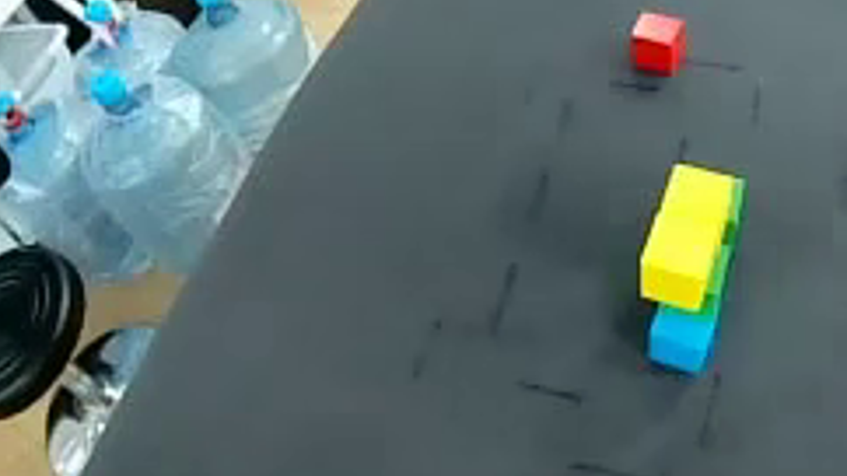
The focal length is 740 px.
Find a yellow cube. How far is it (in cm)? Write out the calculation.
Pixel: (684, 246)
Endpoints: (666, 301), (694, 214)
Size in pixels = sqrt((694 - 666)^2 + (301 - 214)^2) = 91 px
True size: about 4.2 cm
Depth = focal length * true size / size in pixels = 740 * 4.2 / 91 = 34.2 cm
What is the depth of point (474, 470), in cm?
37.7
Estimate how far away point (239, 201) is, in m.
0.525
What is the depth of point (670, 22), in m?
0.482
